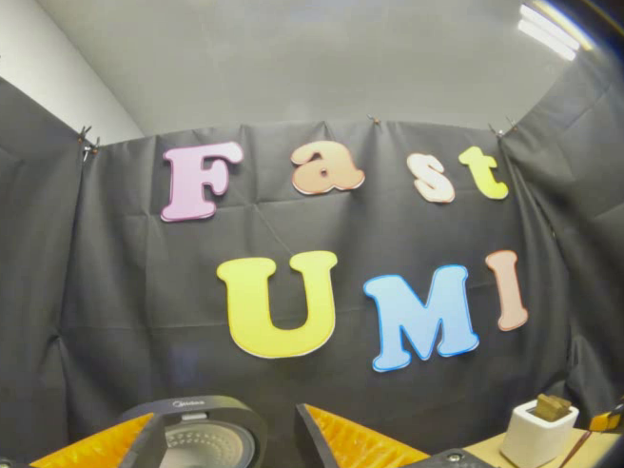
Please tell me the depth of point x=330, y=87 as seen from the camera. Report lengths in mm. No need to be exact. Just the number.

2481

Please report the distance between the lens and point x=254, y=226. Report lengths in mm. No need to be exact. Just the number.

973

Ranking point x=211, y=454 and point x=29, y=219 by distance from the camera, which comes out farther?

point x=29, y=219

